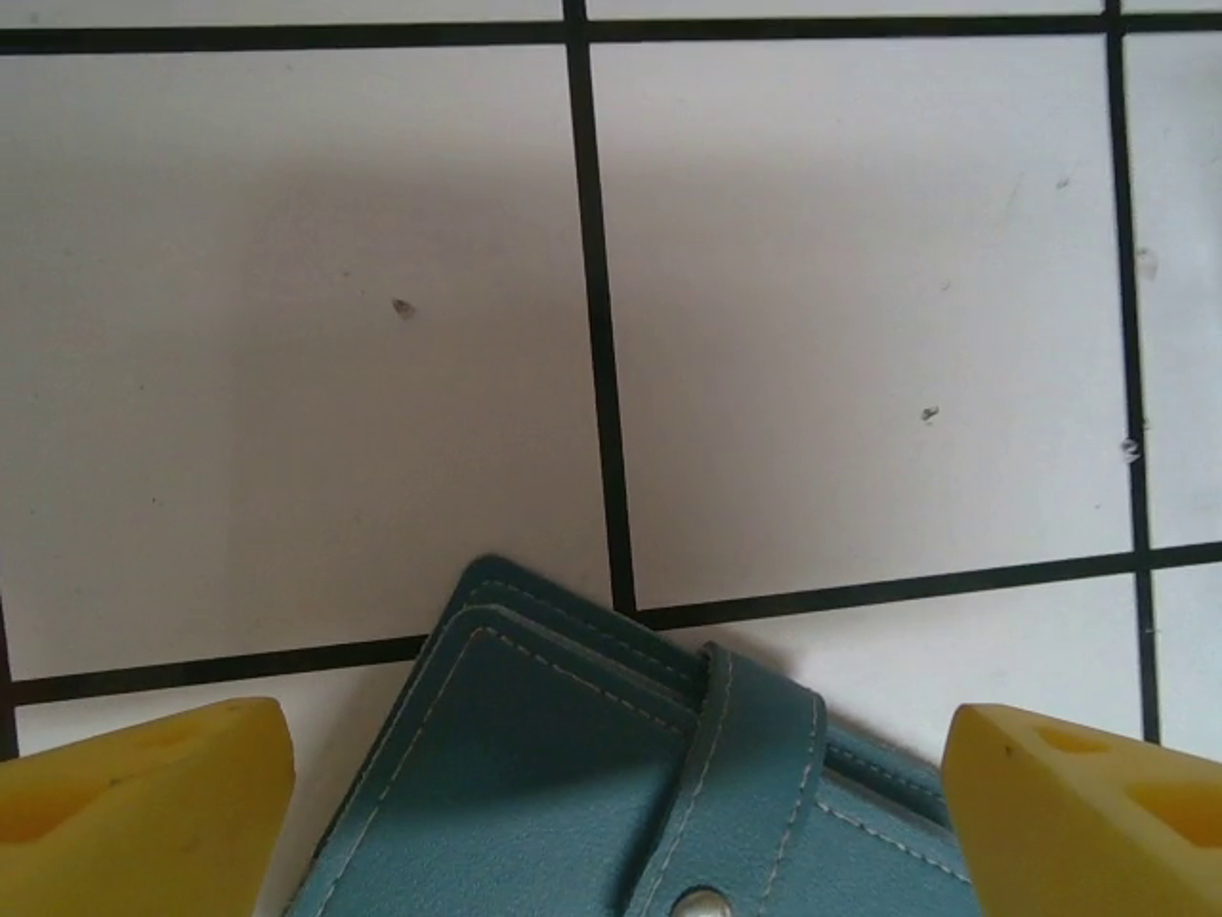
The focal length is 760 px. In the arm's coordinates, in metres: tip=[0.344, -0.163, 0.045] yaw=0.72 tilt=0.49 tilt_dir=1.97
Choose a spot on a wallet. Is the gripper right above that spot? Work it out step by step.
Wallet: at (569, 765)
Going straight down, the gripper lands at: (596, 693)
Gap right in the picture ≈ -0.004 m
Gap up in the picture ≈ -0.010 m
Picture right, in the arm's axes = (cos(yaw), sin(yaw)) = (cos(0.72), sin(0.72)) = (0.752, 0.659)
Picture up, in the arm's axes = (-sin(yaw), cos(yaw)) = (-0.659, 0.752)
Move = gap right × picture right + gap up × picture up = -0.004 × (0.752, 0.659) + (-0.010) × (-0.659, 0.752) = (0.004, -0.010) m
Goal = tip + move = (0.344, -0.163) + (0.004, -0.010) = (0.348, -0.173) m
Distance to move = √(0.004² + (-0.010)²) = 0.011 m
Lined up (within 0.02 m)? 0.011 < 0.02, so yes
